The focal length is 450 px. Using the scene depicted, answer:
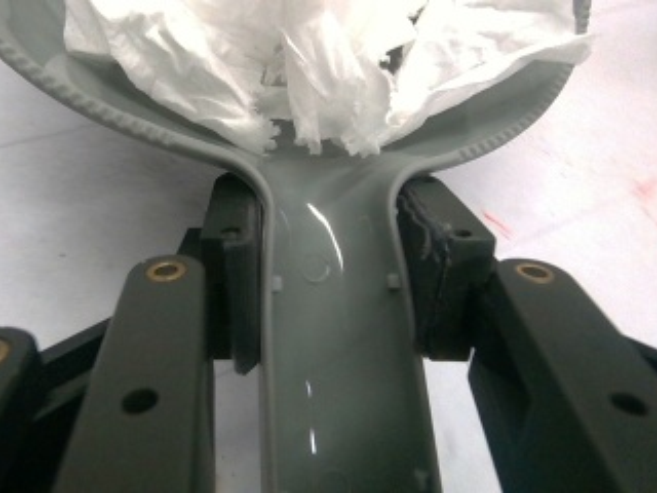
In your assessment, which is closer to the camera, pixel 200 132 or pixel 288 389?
pixel 288 389

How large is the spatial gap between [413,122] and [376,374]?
5.6 centimetres

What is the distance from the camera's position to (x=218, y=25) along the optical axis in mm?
102

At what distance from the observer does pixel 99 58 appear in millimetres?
94

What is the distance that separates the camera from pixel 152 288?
0.068 meters

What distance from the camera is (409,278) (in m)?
0.088

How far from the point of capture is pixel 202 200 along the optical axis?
5.63 inches

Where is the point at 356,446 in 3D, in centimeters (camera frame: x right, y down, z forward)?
(0.5, 3.4, 7.5)

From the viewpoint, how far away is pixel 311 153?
10.3 centimetres

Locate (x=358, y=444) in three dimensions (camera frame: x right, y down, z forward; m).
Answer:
(0.005, 0.033, 0.075)

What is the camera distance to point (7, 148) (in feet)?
0.430

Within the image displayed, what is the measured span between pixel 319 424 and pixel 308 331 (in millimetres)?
16

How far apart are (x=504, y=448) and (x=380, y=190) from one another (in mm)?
52

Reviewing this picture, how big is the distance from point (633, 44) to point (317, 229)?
22.9 cm

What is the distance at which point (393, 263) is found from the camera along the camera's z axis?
88 mm

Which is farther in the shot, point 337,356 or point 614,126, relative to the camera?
point 614,126

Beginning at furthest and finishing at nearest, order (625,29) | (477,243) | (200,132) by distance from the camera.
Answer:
1. (625,29)
2. (200,132)
3. (477,243)

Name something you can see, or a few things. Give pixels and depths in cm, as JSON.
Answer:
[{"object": "grey plastic dustpan", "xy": [327, 309], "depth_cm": 8.7}]
